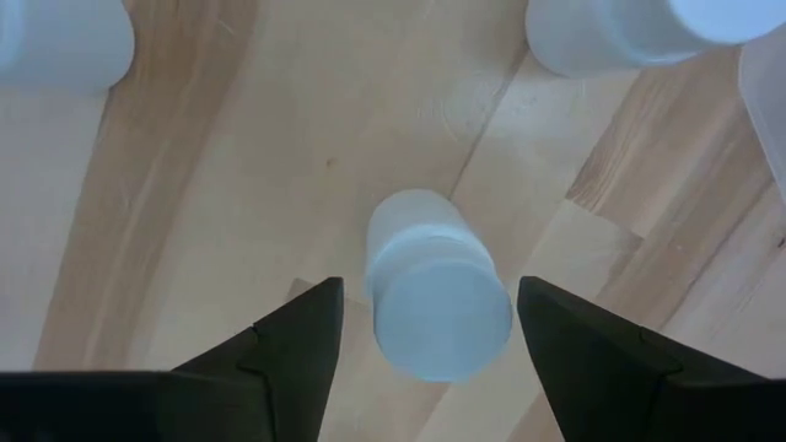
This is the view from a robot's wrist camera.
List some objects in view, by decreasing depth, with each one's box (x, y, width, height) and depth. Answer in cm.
white plastic bottle: [526, 0, 260, 77], 11.9 cm
white plastic bottle: [0, 0, 134, 92], 11.8 cm
white plastic bottle: [366, 189, 146, 193], 9.9 cm

